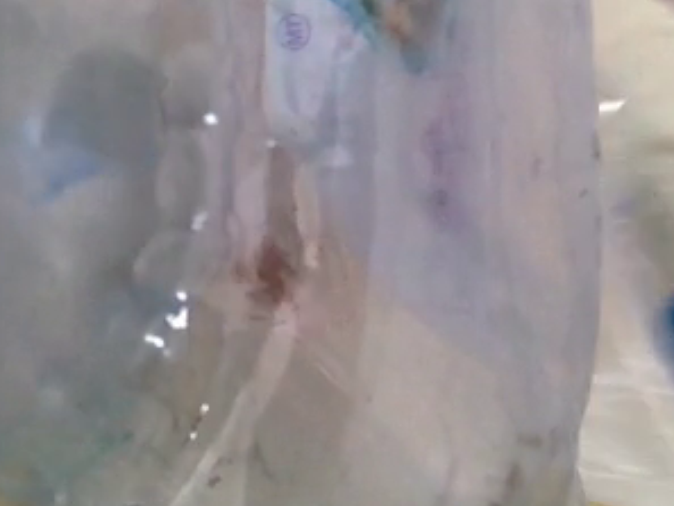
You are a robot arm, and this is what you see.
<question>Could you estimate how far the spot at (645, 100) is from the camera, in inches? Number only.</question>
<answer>15.2</answer>
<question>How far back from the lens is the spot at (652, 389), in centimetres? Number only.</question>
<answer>16.6</answer>
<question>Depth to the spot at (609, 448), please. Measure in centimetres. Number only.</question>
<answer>16.6</answer>
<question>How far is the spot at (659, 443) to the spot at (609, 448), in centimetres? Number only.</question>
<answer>0.9</answer>
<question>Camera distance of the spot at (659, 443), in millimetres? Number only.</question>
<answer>165</answer>
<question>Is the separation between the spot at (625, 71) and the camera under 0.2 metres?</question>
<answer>No.</answer>
